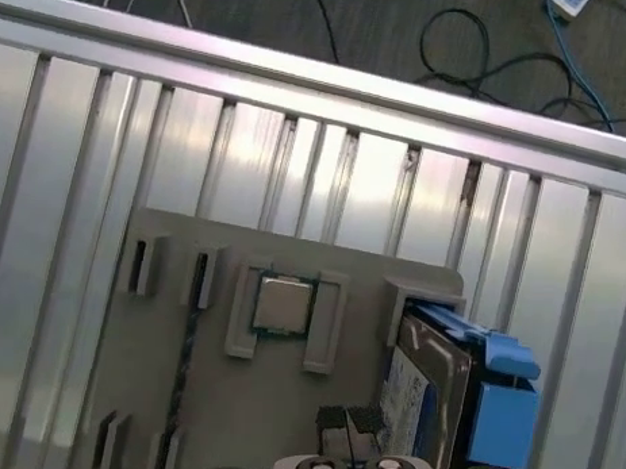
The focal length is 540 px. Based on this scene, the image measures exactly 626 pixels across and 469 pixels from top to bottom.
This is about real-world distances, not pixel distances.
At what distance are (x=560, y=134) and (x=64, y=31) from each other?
0.32 m

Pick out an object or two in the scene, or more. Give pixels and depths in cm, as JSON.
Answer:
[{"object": "disk", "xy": [431, 377], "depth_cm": 21.8}]

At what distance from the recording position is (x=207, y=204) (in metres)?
0.34

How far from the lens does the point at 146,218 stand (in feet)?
1.07

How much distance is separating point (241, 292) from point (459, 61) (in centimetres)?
103.5

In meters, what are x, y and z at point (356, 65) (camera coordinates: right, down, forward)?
(0.096, -0.376, 1.185)

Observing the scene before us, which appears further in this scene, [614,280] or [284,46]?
[284,46]

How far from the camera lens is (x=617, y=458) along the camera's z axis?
342 millimetres

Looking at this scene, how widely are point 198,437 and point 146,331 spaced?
71mm

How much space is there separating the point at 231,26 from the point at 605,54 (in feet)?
2.77

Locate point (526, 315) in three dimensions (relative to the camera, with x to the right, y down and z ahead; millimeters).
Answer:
(136, 52, 341)

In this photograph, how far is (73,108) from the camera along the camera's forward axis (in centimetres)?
33.5

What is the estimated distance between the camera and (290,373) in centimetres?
32.8

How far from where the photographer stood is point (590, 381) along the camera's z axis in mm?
342

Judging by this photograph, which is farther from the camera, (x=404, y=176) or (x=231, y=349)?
(x=404, y=176)

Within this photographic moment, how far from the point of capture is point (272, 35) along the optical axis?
118.2cm

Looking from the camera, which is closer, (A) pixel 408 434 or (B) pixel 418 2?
(A) pixel 408 434

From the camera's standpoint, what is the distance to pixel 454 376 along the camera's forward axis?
192mm
